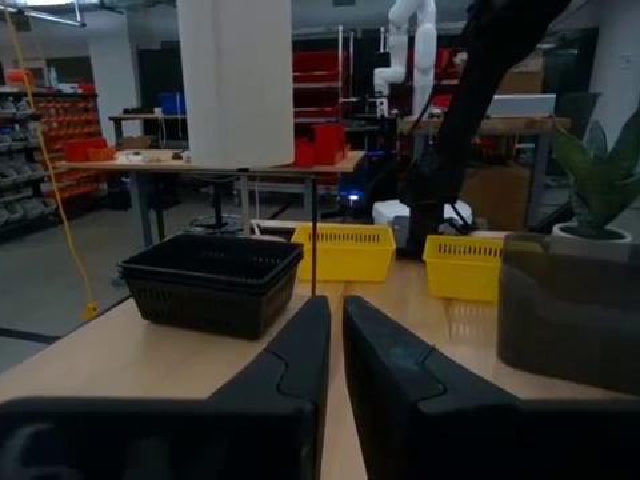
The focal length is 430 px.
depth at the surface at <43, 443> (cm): 3.3
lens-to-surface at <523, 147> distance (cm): 295.3
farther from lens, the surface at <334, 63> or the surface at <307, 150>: surface at <334, 63>
